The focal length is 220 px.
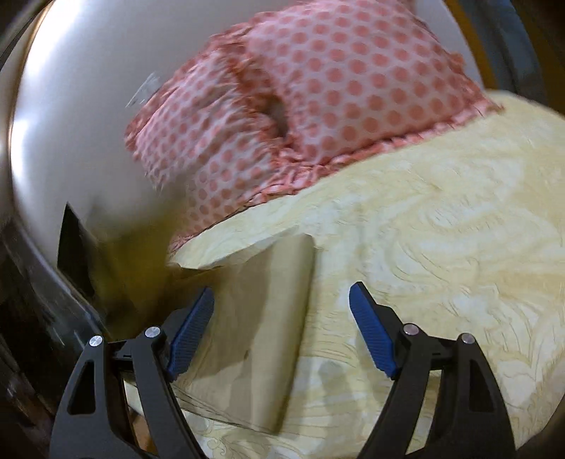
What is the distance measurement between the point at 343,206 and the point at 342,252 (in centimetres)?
8.9

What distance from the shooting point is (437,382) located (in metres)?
0.08

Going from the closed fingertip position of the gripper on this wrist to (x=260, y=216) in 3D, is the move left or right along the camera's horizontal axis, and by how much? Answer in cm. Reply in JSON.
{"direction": "left", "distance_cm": 4.5}

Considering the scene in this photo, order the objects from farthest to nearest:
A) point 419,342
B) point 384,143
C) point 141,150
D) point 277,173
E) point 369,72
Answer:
point 141,150 → point 277,173 → point 384,143 → point 369,72 → point 419,342

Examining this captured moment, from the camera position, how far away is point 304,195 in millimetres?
384

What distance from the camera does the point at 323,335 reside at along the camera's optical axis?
6.51 inches

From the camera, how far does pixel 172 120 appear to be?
18.90 inches

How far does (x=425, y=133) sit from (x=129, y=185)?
3.280 feet

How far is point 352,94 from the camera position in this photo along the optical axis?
0.32 m

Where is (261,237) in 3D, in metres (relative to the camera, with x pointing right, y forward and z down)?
(-0.034, 0.358, 0.011)

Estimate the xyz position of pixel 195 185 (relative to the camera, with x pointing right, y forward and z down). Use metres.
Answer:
(-0.226, 0.528, -0.118)

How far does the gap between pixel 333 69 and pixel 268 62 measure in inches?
6.16

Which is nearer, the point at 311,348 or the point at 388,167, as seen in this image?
the point at 311,348

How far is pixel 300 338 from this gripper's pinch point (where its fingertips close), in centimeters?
7.2

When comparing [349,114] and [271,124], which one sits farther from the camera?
[271,124]

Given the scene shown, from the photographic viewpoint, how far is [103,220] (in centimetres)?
88.4

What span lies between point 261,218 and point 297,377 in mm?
312

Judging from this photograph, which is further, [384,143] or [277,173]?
[277,173]

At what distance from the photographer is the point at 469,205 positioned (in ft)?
0.52

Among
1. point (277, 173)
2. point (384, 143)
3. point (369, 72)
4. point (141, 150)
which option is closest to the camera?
point (369, 72)

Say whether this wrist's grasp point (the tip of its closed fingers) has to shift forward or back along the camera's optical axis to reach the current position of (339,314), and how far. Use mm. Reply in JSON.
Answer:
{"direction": "forward", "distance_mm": 42}

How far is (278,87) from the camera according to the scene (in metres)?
0.40

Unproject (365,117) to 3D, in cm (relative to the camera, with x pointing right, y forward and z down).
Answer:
(14.8, 33.1, -20.3)

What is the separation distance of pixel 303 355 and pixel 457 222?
0.18 meters

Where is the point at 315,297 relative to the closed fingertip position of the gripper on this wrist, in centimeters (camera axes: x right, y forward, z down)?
(3.0, 7.2, 2.8)

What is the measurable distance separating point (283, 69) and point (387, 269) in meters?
0.41

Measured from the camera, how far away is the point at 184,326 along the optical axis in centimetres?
7.6
